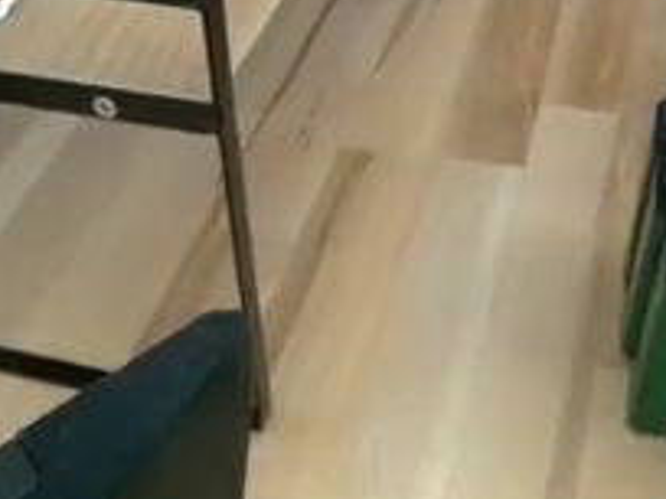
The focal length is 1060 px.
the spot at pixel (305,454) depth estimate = 38 centimeters
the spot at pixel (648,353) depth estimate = 36 centimeters
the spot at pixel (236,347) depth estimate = 10 centimeters
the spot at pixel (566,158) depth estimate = 50 centimeters
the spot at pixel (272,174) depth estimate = 50 centimeters
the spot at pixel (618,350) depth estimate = 41 centimeters
